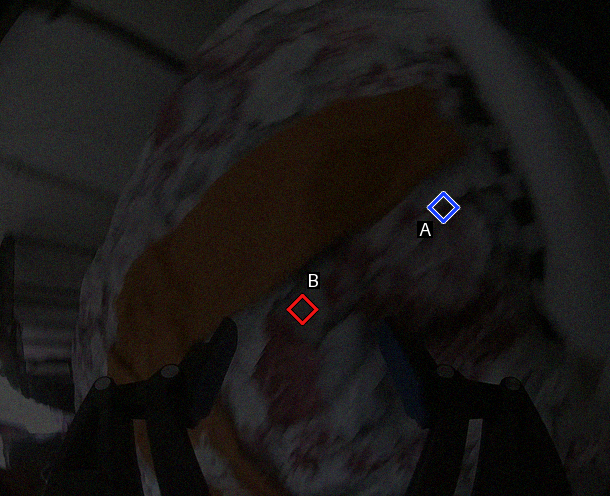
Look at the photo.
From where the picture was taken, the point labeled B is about 15 cm away.
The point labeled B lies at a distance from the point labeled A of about 10 cm.
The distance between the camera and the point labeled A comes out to 12 cm.
